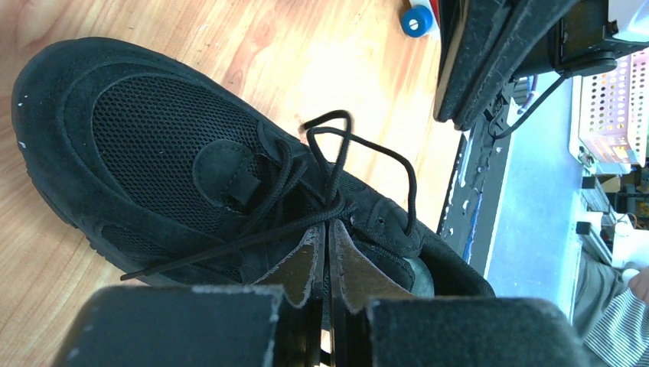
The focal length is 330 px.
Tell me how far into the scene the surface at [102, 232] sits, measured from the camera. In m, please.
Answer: ~0.14 m
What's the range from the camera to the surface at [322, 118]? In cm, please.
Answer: ~26 cm
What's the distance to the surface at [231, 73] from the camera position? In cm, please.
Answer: ~21 cm
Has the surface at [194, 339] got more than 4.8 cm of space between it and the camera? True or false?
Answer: false
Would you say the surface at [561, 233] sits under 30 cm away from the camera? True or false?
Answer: false
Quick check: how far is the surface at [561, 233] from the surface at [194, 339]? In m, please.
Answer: ~0.79 m
